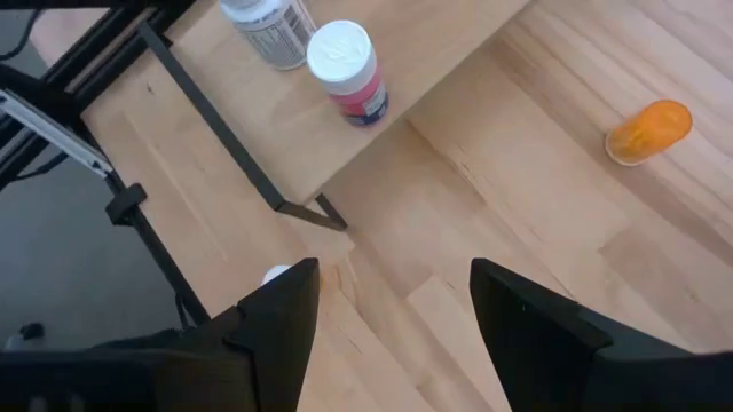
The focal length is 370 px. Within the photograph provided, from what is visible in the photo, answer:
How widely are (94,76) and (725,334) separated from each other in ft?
2.619

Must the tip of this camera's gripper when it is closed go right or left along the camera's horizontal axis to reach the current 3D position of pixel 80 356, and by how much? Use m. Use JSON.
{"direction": "left", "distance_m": 0.038}

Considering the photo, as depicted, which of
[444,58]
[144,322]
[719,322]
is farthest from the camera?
[144,322]

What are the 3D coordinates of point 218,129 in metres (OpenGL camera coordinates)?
(-0.106, 0.058, -0.272)

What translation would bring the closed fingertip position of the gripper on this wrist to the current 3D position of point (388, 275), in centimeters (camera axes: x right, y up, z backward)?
(1.8, -5.5, -30.3)

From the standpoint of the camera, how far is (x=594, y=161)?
0.383 meters

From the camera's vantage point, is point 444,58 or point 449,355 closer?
point 444,58

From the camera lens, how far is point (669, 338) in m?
0.349

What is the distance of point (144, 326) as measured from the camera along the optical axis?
1.377 m

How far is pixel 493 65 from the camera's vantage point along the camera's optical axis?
418 millimetres

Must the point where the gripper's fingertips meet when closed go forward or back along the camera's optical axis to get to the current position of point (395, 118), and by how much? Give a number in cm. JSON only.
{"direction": "forward", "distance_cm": 17.1}

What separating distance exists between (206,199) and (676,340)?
53.0 cm

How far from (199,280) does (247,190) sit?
0.128 m

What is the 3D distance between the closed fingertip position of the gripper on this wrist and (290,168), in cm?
20.2

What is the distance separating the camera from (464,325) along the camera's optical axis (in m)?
0.389

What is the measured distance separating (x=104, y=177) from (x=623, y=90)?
2.136ft

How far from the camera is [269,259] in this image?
0.444 metres

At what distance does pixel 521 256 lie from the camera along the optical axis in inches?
15.19

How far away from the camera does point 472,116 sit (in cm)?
41.6

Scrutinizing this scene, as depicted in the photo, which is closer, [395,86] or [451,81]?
[395,86]

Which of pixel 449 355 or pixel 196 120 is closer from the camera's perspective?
pixel 449 355

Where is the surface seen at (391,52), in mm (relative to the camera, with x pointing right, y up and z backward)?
(22, 122, -288)

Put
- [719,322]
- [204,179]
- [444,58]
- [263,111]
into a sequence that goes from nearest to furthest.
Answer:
[444,58], [263,111], [719,322], [204,179]

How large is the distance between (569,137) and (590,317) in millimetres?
380

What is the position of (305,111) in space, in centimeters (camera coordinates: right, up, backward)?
(-4.6, 7.8, -29.6)

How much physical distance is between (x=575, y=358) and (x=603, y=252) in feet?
1.220

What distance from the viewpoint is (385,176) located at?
428 mm
